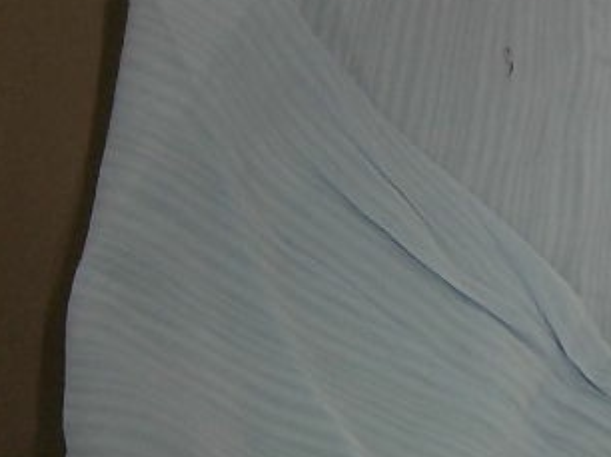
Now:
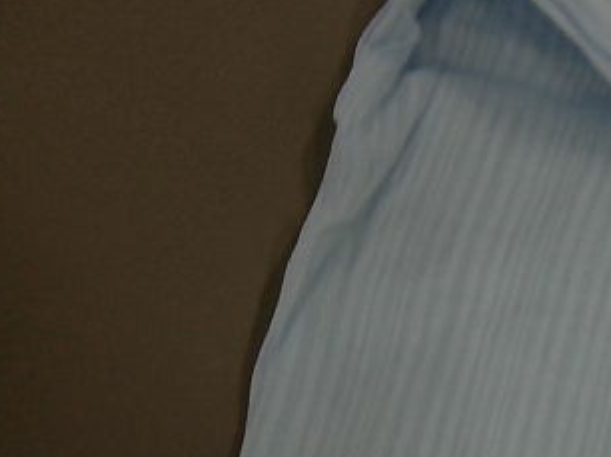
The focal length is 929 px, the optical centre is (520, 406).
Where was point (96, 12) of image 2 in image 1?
out of view
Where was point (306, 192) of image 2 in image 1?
out of view
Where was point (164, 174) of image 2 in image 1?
out of view
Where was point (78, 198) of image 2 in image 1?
out of view
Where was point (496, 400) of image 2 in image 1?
out of view
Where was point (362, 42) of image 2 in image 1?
out of view
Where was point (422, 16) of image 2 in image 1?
out of view
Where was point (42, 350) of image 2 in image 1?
out of view
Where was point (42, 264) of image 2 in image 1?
out of view
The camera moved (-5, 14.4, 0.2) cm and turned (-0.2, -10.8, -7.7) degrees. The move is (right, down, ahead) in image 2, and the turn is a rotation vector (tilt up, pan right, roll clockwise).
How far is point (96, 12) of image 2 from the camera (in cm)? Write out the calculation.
Same point in image 1: out of view, so can't triangulate
Depth ≈ 23.8 cm
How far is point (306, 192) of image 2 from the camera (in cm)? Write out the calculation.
Same point in image 1: out of view, so can't triangulate
Depth ≈ 24.5 cm
